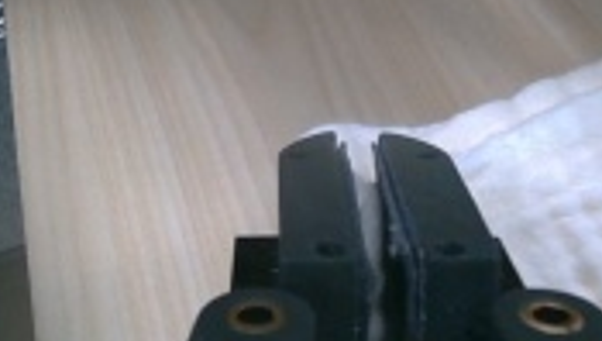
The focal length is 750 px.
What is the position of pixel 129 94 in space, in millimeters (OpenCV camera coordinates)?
(-46, -21, 201)

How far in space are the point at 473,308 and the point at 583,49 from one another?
0.401 feet

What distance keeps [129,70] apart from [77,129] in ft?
0.07

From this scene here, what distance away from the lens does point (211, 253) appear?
16.9cm

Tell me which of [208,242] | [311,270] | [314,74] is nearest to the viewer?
[311,270]

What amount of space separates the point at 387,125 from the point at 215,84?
48mm

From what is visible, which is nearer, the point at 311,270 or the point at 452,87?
the point at 311,270

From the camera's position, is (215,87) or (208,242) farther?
(215,87)

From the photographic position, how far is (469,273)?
0.249 ft

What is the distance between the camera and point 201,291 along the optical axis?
0.17 meters

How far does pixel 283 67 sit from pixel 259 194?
0.126ft

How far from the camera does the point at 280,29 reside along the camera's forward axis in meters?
0.20

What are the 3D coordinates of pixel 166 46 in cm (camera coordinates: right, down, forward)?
(-3.8, -3.5, 20.8)

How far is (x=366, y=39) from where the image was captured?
0.20m

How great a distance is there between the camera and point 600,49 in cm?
17.8

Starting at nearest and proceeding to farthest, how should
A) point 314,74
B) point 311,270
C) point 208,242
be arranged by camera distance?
point 311,270 < point 208,242 < point 314,74

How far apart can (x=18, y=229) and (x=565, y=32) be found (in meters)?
0.95

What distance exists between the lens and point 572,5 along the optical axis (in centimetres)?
18.7

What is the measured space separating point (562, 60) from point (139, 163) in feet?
0.35

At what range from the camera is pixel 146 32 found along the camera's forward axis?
0.697 ft

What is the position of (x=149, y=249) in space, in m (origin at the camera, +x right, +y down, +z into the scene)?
(-0.035, 0.018, 0.173)

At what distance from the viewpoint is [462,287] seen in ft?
0.25
